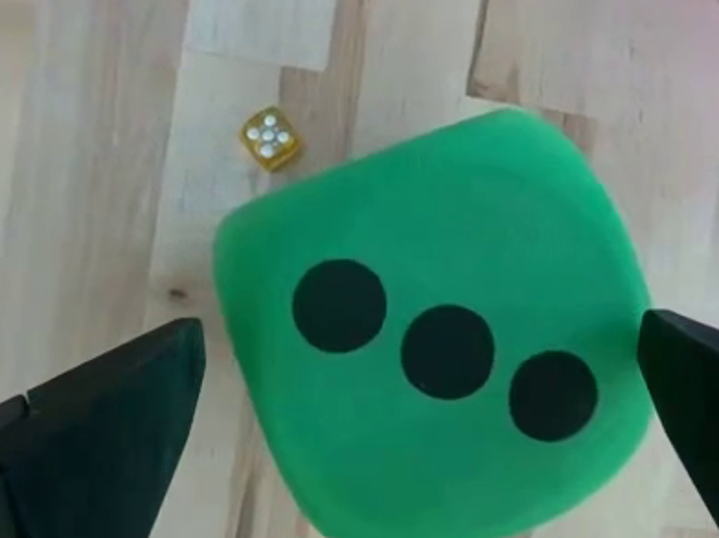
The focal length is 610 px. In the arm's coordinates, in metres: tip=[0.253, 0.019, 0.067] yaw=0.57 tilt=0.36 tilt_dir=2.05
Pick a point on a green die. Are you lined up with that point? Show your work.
Green die: pixel (433, 294)
Where the gripper would land: (439, 349)
Error right in the image ≈ -0.002 m
Error up in the image ≈ 0.010 m
Image right, in the arm's axes = (cos(yaw), sin(yaw)) = (cos(0.57), sin(0.57)) = (0.842, 0.540)
Image up, in the arm's axes = (-sin(yaw), cos(yaw)) = (-0.540, 0.842)
Move = error right * image right + error up * image up = -0.002 * (0.842, 0.540) + 0.010 * (-0.540, 0.842) = (-0.007, 0.007) m
New position = tip + move = (0.253, 0.019) + (-0.007, 0.007) = (0.246, 0.026) m
Length of the move = sqrt((-0.007)^2 + 0.007^2) = 0.010 m
Lined up (within 0.02 m)? 0.010 < 0.02, so yes
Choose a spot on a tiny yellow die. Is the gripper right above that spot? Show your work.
Tiny yellow die: pixel (269, 138)
Where the gripper would land: (439, 349)
Error right in the image ≈ -0.040 m
Error up in the image ≈ 0.048 m
Image right, in the arm's axes = (cos(yaw), sin(yaw)) = (cos(0.57), sin(0.57)) = (0.842, 0.540)
Image up, in the arm's axes = (-sin(yaw), cos(yaw)) = (-0.540, 0.842)
Move = error right * image right + error up * image up = -0.040 * (0.842, 0.540) + 0.048 * (-0.540, 0.842) = (-0.060, 0.019) m
New position = tip + move = (0.253, 0.019) + (-0.060, 0.019) = (0.193, 0.038) m
Length of the move = sqrt((-0.060)^2 + 0.019^2) = 0.063 m
Lined up (within 0.02 m)? 0.063 >= 0.02, so no
